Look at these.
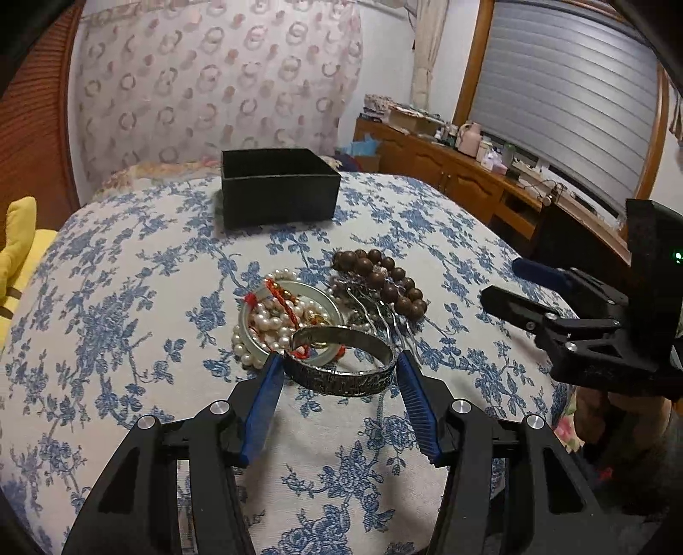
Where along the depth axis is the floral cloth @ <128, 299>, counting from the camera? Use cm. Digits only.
16.4
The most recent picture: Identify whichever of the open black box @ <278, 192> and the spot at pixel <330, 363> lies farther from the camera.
open black box @ <278, 192>
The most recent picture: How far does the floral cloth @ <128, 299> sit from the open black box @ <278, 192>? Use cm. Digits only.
17.7
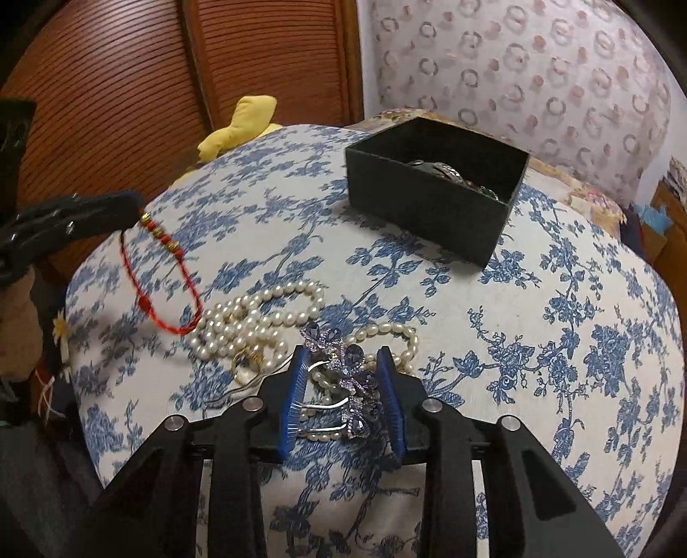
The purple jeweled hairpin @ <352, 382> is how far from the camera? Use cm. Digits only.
12.5
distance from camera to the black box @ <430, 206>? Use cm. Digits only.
16.9
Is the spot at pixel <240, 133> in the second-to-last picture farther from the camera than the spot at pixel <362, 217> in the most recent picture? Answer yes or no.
yes
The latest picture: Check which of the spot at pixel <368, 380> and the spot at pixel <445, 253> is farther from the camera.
spot at pixel <445, 253>
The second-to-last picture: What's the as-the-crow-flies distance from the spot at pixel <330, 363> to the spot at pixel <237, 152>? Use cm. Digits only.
30.4
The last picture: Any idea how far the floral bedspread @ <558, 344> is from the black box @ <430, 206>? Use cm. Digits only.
13.1
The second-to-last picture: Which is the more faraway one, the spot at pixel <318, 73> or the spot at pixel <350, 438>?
spot at pixel <318, 73>
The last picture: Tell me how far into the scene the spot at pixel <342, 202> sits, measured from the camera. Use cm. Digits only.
23.2
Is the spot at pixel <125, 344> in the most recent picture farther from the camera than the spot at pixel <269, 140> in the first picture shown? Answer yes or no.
no
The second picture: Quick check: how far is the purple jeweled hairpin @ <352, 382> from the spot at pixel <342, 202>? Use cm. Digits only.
16.4
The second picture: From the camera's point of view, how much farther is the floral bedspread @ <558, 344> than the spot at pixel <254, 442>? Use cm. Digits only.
6.5
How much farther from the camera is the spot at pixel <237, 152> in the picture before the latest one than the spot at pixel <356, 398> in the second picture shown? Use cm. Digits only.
18.0
